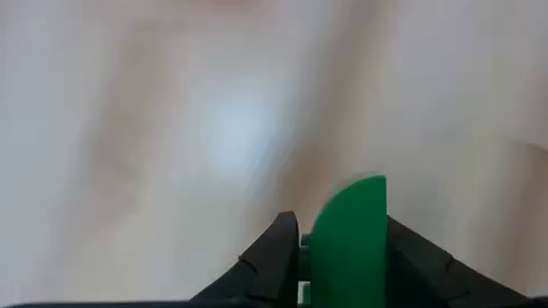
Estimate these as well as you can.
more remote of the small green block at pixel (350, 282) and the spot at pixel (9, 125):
spot at pixel (9, 125)
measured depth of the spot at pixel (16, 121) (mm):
193
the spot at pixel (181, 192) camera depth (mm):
191
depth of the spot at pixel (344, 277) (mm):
82
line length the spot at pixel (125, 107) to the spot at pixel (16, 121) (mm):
56
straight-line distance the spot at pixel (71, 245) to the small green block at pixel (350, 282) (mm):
168
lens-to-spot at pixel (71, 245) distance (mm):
193
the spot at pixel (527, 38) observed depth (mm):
185
